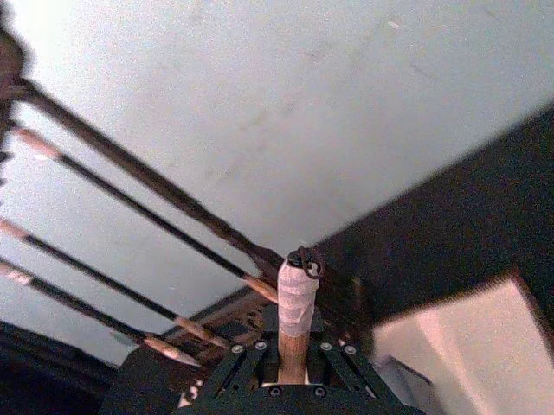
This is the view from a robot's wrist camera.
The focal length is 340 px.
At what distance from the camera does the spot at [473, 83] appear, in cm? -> 31.2 centimeters or so.
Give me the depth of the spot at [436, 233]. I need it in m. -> It's about 0.327 meters away.
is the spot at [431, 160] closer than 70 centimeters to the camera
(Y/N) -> Y.
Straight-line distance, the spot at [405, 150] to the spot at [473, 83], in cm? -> About 8.8 centimeters, straight-line.
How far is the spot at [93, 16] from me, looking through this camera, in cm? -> Around 32.4 centimeters.
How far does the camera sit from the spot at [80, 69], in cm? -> Maybe 36.4 centimeters.
